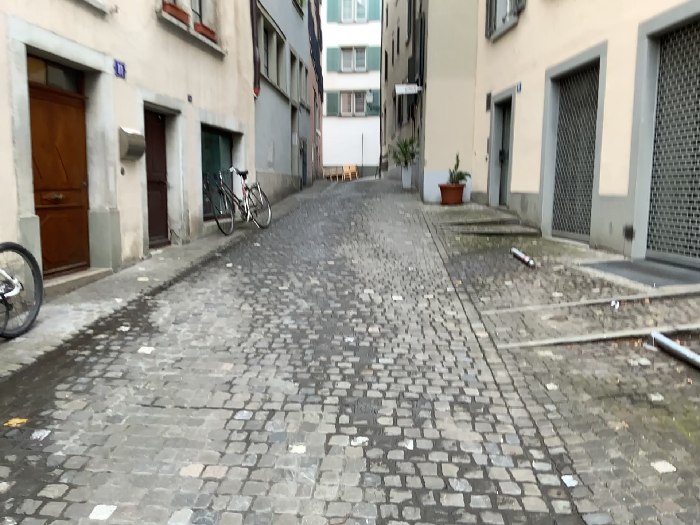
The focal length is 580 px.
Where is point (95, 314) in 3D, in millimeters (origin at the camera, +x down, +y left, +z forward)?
(412, 1981, 4621)

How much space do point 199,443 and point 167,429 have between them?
0.23 meters

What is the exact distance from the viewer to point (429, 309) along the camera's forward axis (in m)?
4.91

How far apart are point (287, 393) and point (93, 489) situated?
3.79 feet

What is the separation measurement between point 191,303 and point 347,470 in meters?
2.85

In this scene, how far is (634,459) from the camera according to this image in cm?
258

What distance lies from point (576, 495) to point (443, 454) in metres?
0.59

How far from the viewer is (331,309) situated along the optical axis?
487 cm

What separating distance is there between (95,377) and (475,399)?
87.0 inches

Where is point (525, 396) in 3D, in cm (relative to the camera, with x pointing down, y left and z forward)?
(75, -102, 326)

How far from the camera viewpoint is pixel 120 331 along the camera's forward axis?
13.9 feet

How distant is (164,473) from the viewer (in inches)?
98.0

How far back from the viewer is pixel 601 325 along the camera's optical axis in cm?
431

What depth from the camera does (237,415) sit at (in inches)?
118

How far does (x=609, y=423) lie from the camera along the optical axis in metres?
2.90

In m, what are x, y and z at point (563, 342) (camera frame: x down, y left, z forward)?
(0.55, -1.53, 4.05)

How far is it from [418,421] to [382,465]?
0.46 metres

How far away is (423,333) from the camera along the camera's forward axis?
430 centimetres
